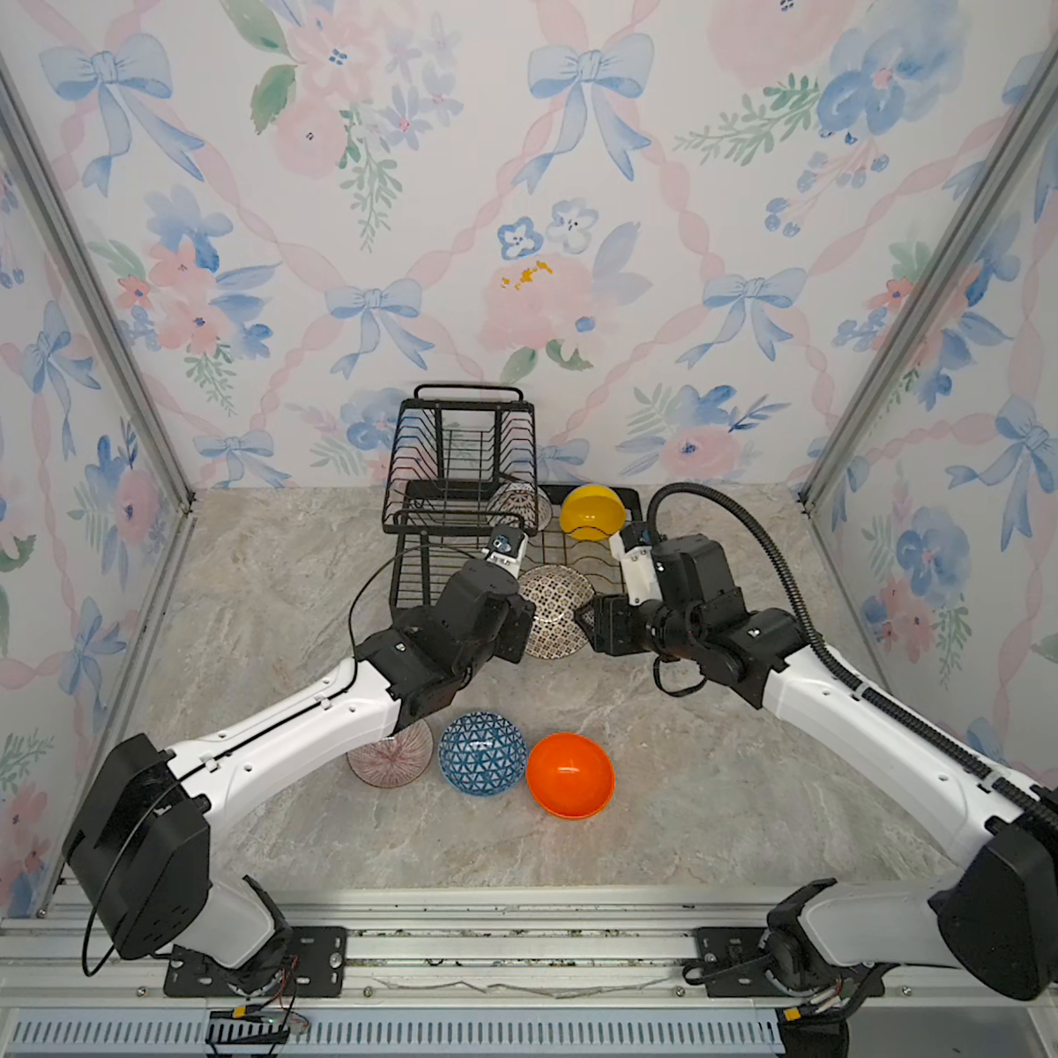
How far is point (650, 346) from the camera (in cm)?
104.3
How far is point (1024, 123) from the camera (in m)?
0.773
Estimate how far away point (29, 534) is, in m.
0.825
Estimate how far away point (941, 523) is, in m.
0.949
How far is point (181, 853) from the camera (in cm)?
40.5
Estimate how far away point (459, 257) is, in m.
0.932
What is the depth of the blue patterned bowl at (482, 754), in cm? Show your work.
Edges: (452, 784), (513, 723)
Physical span: about 11.5 cm
Apparent span = sqrt((513 - 452)^2 + (784 - 723)^2) = 86 px
Focal length: about 660 px
Depth = focal length * physical span / apparent span = 660 * 11.5 / 86 = 88.3 cm
